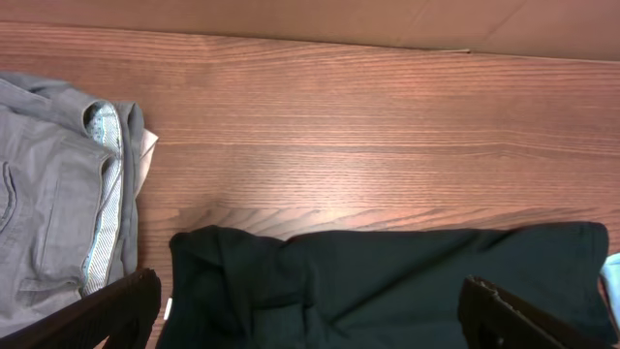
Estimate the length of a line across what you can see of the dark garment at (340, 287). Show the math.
Actual span: about 60.9 cm
Opposite edges: (174, 289), (596, 284)
Span in the image = sqrt((596 - 174)^2 + (289 - 284)^2) = 422 px
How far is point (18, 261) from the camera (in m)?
0.298
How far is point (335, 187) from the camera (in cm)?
44.7
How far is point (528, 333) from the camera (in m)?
0.066
